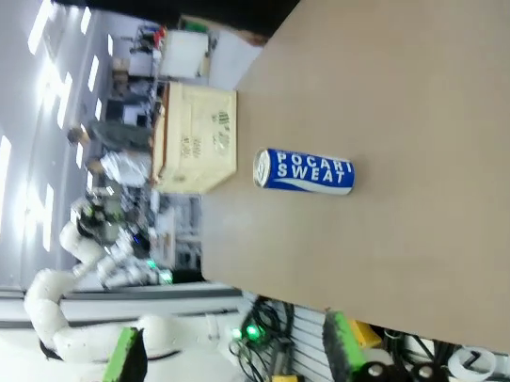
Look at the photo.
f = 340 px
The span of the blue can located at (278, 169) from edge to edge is 4.9 cm.
